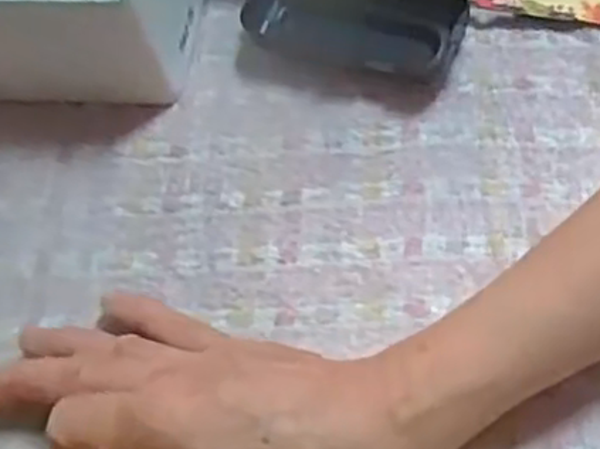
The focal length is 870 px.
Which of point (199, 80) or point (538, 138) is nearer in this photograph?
point (538, 138)

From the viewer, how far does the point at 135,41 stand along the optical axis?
409 mm

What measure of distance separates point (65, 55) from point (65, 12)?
0.036 m

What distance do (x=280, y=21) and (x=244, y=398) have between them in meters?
0.210

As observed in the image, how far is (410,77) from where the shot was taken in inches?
16.85

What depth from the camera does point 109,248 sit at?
1.375ft

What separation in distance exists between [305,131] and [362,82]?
0.038 meters

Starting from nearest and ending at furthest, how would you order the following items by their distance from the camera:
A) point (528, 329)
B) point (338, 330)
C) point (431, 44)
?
point (528, 329)
point (338, 330)
point (431, 44)

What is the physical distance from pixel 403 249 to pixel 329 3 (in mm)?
139

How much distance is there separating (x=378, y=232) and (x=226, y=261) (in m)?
0.070

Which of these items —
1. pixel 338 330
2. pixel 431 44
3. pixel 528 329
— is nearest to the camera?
pixel 528 329

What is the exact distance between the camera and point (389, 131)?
1.375 ft

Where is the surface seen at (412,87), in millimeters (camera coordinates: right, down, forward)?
(55, -68, 427)

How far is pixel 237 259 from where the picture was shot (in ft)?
1.330

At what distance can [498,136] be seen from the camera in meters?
0.403

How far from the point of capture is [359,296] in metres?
0.385

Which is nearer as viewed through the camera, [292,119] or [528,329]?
[528,329]

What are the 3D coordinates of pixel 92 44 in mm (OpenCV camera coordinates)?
(-94, -83, 413)

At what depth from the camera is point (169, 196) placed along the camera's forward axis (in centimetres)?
42.7

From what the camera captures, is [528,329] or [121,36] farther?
[121,36]

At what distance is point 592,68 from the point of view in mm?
407

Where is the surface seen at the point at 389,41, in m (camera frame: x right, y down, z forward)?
(0.045, -0.093, 0.434)

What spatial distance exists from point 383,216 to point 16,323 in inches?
6.64
